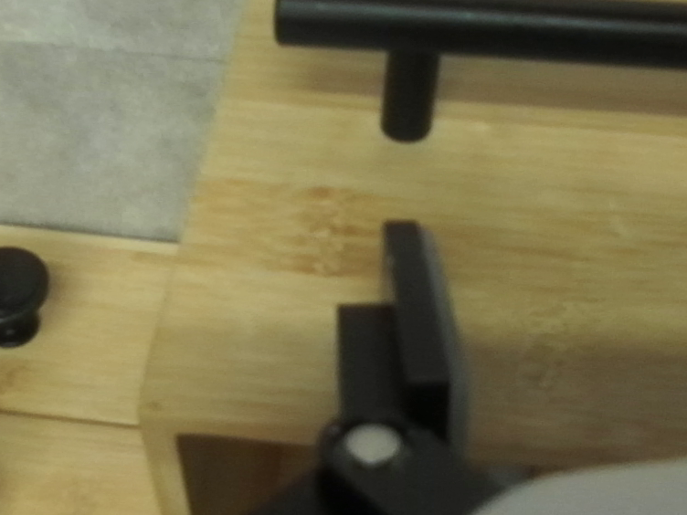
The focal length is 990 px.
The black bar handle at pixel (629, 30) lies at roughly 17.4 centimeters from the camera.
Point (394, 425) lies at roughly 10.9 centimeters from the camera.
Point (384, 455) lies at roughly 10.6 centimeters from the camera.
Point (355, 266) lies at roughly 16.6 centimeters from the camera.
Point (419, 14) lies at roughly 17.3 centimeters from the camera.
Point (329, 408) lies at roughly 14.6 centimeters from the camera.
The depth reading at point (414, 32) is 17.4 centimeters.
